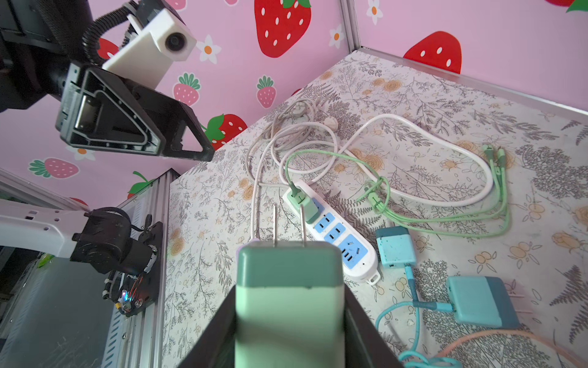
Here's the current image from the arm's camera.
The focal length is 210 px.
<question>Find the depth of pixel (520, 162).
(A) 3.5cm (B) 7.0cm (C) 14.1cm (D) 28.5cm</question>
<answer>D</answer>
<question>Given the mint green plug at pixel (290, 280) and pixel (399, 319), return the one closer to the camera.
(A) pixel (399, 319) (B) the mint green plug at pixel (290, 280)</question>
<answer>B</answer>
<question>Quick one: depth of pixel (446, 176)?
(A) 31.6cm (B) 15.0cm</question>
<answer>A</answer>
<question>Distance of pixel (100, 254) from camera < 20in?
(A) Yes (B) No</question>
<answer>A</answer>
